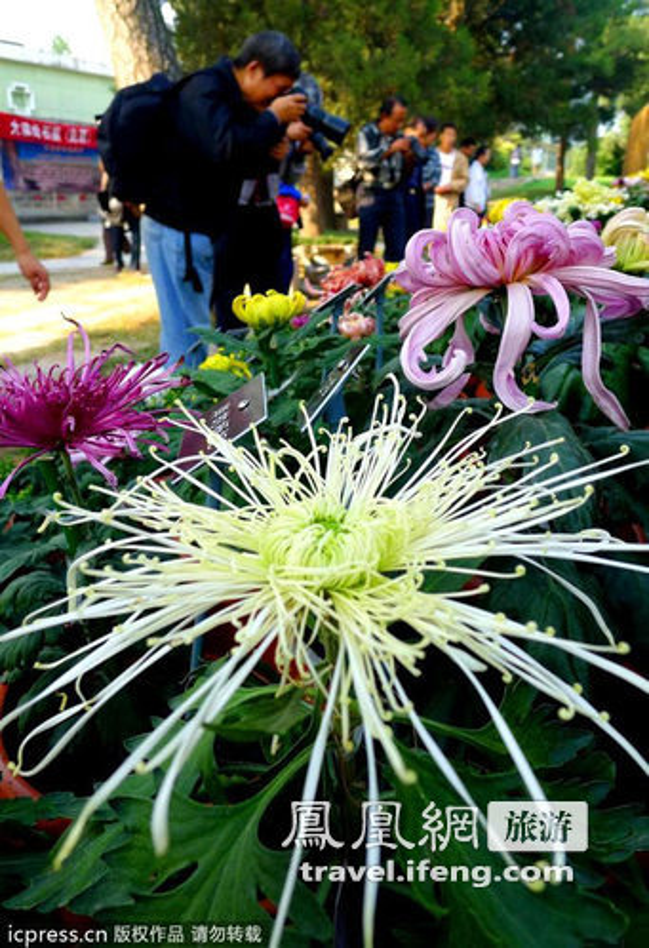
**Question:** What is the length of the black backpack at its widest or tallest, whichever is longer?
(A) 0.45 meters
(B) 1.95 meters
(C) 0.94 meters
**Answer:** A

